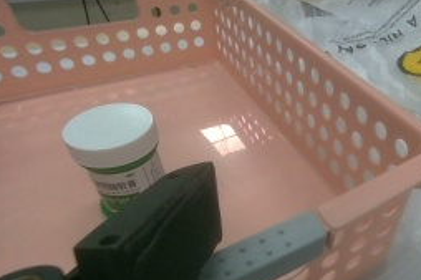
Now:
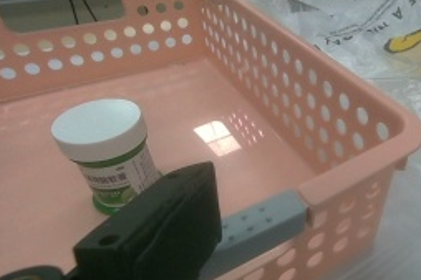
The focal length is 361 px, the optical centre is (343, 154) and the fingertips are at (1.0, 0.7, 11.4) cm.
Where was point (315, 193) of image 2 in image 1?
[336, 215]
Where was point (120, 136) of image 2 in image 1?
[132, 142]
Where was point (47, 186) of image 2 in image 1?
[54, 189]
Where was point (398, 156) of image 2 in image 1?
[420, 178]
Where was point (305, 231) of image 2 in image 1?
[324, 253]
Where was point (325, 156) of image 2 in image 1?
[339, 168]
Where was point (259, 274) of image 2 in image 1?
out of view
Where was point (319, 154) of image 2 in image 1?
[332, 166]
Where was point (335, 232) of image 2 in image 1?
[350, 251]
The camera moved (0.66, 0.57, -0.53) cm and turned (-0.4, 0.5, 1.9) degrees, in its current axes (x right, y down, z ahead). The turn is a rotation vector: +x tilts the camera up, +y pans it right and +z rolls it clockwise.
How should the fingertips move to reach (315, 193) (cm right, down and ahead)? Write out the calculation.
Same point in image 1: (336, 215)
Lens distortion: small
Corrected for the turn = (336, 215) rotated by (0.4, -0.5, -1.9) degrees = (335, 213)
Parallax in x = 335 - 315 = 20 px
Pixels from centre = 335 - 343 = -8 px
Depth = (focal length * move right - pixels from centre * move ahead) / parallax = (361 * 0.66 - (-8) * (-0.53)) / 20 = (238.26 - 4.24) / 20 = 234.02 / 20 = 11.7 cm
Right of the camera = (x - centre x) * depth / focal length = (315 - 343) * 11.7 / 361 = -0.9 cm
Down from the camera = (y - centre y) * depth / focal length = (193 - 154) * 11.7 / 361 = 1.3 cm
From the fingertips = (right, down, depth) - fingertips = (-0.9, 1.3, 11.7) - (1.0, 0.7, 11.4) = (-1.9, 0.6, 0.3) cm
Between the fingers? yes
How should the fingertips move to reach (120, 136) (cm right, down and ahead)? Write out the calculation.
Same point in image 1: (132, 142)
Lens distortion: small
Corrected for the turn = (132, 142) rotated by (0.4, -0.5, -1.9) degrees = (127, 147)
Parallax in y = 147 - 136 = 11 px
Pixels from centre = 147 - 154 = -7 px
Depth = (focal length * move down - pixels from centre * move ahead) / parallax = (361 * 0.57 - (-7) * (-0.53)) / 11 = (205.77 - 3.71) / 11 = 202.06 / 11 = 18.4 cm
Right of the camera = (x - centre x) * depth / focal length = (120 - 343) * 18.4 / 361 = -11.4 cm
Down from the camera = (y - centre y) * depth / focal length = (136 - 154) * 18.4 / 361 = -0.9 cm
From the fingertips = (right, down, depth) - fingertips = (-11.4, -0.9, 18.4) - (1.0, 0.7, 11.4) = (-12.4, -1.6, 7.0) cm
Between the fingers? no
